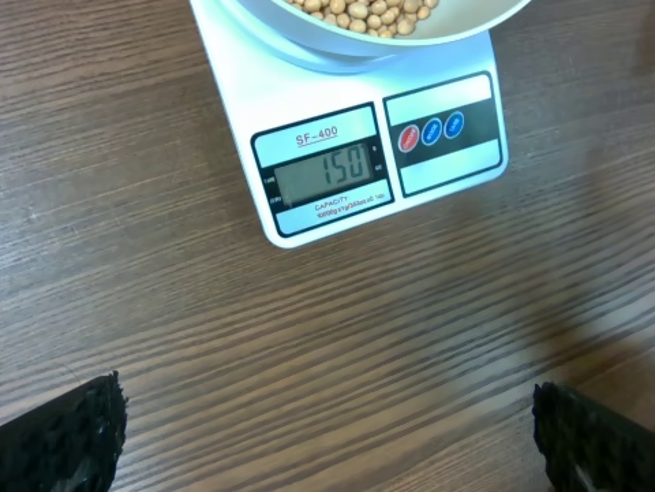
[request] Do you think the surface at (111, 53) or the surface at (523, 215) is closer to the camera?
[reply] surface at (111, 53)
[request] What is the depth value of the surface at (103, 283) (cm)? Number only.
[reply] 23.1
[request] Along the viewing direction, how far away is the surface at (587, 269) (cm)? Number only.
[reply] 30.3
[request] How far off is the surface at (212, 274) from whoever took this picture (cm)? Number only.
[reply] 24.3
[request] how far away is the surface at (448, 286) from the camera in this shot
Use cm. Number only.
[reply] 27.8
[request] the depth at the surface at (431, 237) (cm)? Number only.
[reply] 27.2
